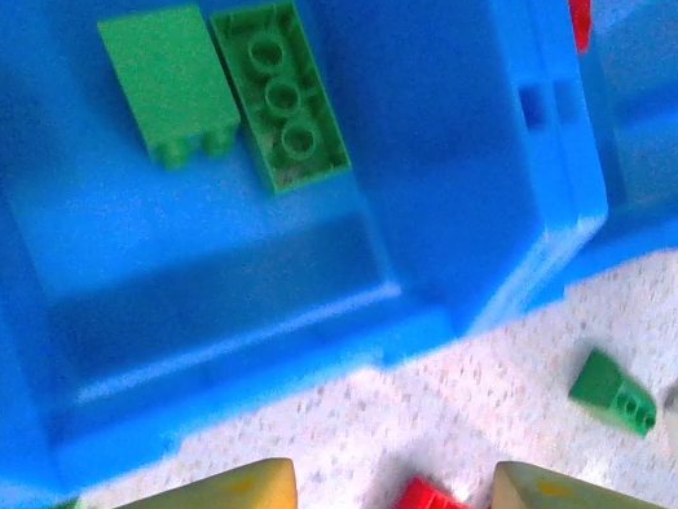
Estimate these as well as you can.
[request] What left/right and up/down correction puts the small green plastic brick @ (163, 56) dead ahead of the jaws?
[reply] left by 0.074 m, then up by 0.070 m
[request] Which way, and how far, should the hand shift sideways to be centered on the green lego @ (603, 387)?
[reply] right by 0.108 m
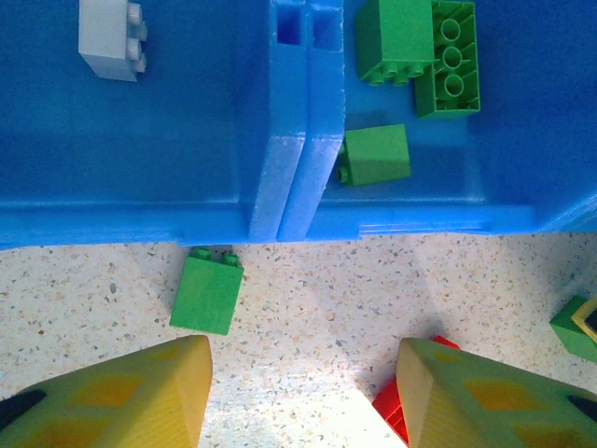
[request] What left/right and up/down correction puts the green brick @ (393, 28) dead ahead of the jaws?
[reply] right by 0.046 m, then up by 0.078 m
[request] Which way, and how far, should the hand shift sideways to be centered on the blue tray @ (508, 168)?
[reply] right by 0.117 m
